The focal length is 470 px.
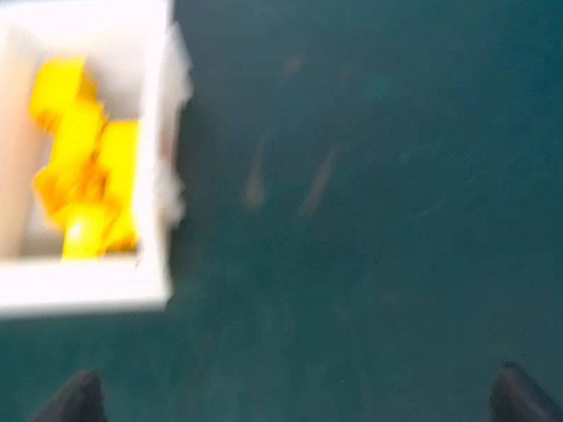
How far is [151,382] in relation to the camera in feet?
1.015

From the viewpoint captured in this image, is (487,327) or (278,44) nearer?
(487,327)

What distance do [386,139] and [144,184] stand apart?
0.180 m

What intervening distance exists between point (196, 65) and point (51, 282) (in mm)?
188

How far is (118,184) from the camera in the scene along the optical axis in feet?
1.023

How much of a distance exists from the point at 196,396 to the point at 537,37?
14.09 inches

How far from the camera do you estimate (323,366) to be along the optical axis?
30.7 centimetres

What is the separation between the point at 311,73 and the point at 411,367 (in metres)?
0.210

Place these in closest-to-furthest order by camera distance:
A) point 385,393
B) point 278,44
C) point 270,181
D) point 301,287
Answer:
point 385,393, point 301,287, point 270,181, point 278,44

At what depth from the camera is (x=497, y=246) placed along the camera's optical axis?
0.324m

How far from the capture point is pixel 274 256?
0.329 meters

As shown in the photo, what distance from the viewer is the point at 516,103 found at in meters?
0.356

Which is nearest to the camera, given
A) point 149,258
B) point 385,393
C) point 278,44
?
point 149,258

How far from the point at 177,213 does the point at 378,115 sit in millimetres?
163

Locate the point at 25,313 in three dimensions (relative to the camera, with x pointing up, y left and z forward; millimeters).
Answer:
(-60, 166, 325)

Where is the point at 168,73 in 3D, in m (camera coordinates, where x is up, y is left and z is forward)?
(0.087, 0.075, 0.310)

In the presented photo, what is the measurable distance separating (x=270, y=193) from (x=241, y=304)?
0.241ft

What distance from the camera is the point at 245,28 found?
391 mm

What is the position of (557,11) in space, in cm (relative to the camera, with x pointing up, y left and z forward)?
(15.8, -23.4, 38.1)

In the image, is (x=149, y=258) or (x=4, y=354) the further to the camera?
(x=4, y=354)

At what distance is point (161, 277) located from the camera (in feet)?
0.944

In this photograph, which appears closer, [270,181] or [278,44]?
[270,181]

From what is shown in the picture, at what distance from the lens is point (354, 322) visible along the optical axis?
0.314m
